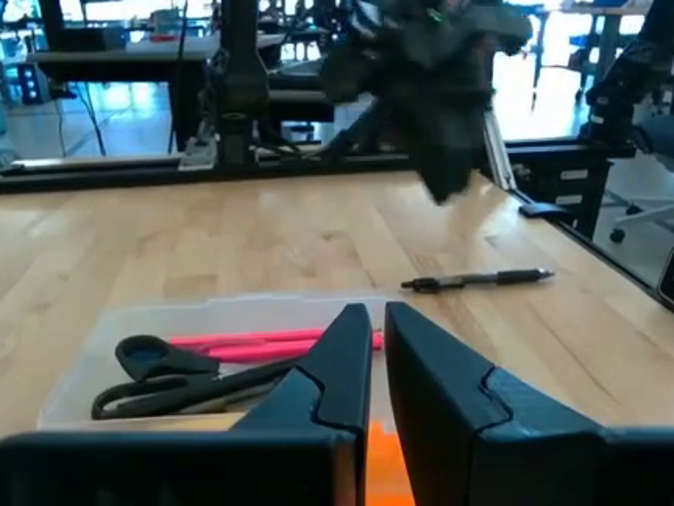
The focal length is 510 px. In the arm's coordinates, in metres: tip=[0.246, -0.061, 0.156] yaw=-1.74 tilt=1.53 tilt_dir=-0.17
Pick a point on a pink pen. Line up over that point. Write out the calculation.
Pink pen: at (267, 349)
Where the gripper would land: below the image
Offset right in the image ≈ -0.050 m
Offset up in the image ≈ 0.190 m
Image right, in the arm's axes = (cos(yaw), sin(yaw)) = (cos(-1.74), sin(-1.74)) = (-0.168, -0.986)
Image up, in the arm's axes = (-sin(yaw), cos(yaw)) = (0.986, -0.168)
Move = offset right * image right + offset up * image up = -0.050 * (-0.168, -0.986) + 0.190 * (0.986, -0.168) = (0.196, 0.017) m
New position = tip + move = (0.246, -0.061) + (0.196, 0.017) = (0.442, -0.044) m
Distance to move = sqrt(0.196^2 + 0.017^2) = 0.197 m
Already lined up (within 0.02 m)? 0.197 >= 0.02, so no
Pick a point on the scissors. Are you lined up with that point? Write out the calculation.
Scissors: at (167, 378)
Where the gripper would land: below the image
Offset right in the image ≈ -0.110 m
Offset up in the image ≈ 0.164 m
Image right, in the arm's axes = (cos(yaw), sin(yaw)) = (cos(-1.74), sin(-1.74)) = (-0.168, -0.986)
Image up, in the arm's axes = (-sin(yaw), cos(yaw)) = (0.986, -0.168)
Move = offset right * image right + offset up * image up = -0.110 * (-0.168, -0.986) + 0.164 * (0.986, -0.168) = (0.180, 0.081) m
New position = tip + move = (0.246, -0.061) + (0.180, 0.081) = (0.426, 0.020) m
Distance to move = sqrt(0.180^2 + 0.081^2) = 0.197 m
Lined up (within 0.02 m)? 0.197 >= 0.02, so no
